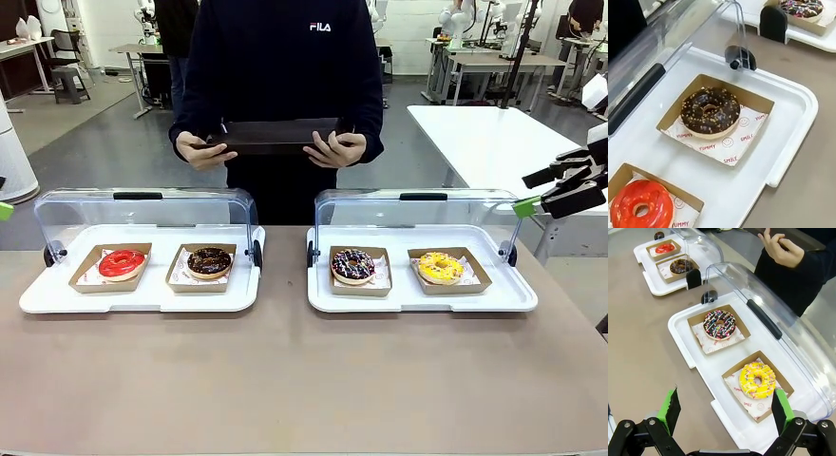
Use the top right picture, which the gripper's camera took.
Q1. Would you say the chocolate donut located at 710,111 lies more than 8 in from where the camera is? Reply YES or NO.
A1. YES

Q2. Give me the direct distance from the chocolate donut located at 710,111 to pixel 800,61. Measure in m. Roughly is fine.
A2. approximately 0.21 m

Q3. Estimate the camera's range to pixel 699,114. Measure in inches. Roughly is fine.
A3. approximately 19 in

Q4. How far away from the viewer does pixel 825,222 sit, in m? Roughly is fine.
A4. approximately 0.42 m

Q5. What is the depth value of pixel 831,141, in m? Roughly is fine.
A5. approximately 0.49 m

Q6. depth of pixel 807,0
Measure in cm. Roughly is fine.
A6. approximately 65 cm

